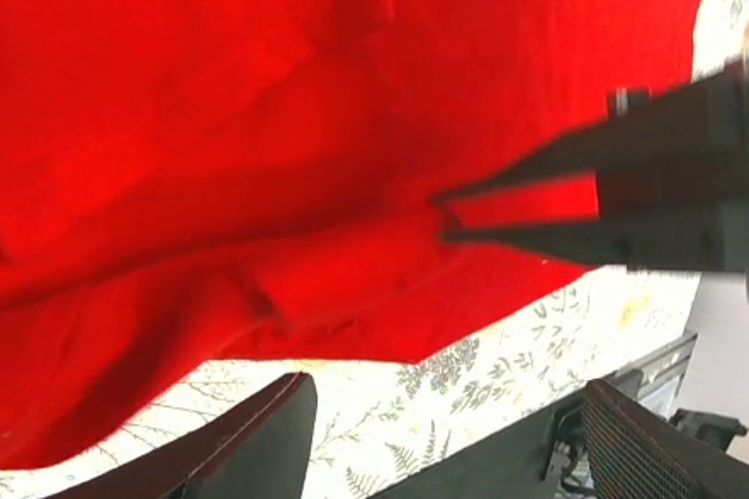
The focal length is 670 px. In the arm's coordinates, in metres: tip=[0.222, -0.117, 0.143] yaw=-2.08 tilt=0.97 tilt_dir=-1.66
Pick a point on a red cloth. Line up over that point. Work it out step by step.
Red cloth: pixel (199, 102)
Where the gripper would land: (135, 241)
Error right in the image ≈ 0.030 m
Error up in the image ≈ 0.039 m
Image right, in the arm's axes = (cos(yaw), sin(yaw)) = (cos(-2.08), sin(-2.08)) = (-0.487, -0.873)
Image up, in the arm's axes = (-sin(yaw), cos(yaw)) = (0.873, -0.487)
Move = error right * image right + error up * image up = 0.030 * (-0.487, -0.873) + 0.039 * (0.873, -0.487) = (0.019, -0.045) m
Target = tip + move = (0.222, -0.117) + (0.019, -0.045) = (0.241, -0.162) m
Distance to move = sqrt(0.019^2 + (-0.045)^2) = 0.049 m
Lined up before moving (within 0.02 m)? 0.049 >= 0.02, so no
